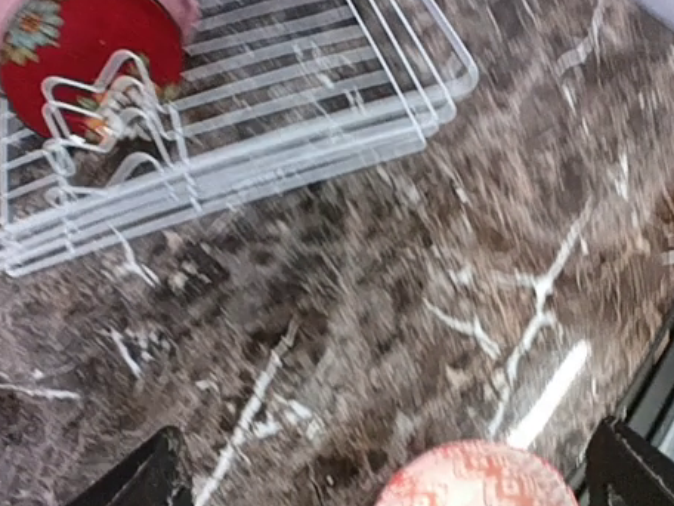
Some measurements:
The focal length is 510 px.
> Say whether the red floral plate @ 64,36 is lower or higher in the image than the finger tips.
higher
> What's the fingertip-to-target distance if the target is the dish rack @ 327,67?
41.6 centimeters
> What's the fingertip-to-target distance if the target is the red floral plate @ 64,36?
37.9 centimeters
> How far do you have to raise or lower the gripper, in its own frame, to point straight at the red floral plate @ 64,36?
up 6.0 centimeters
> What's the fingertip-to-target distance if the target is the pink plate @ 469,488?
18.5 centimeters
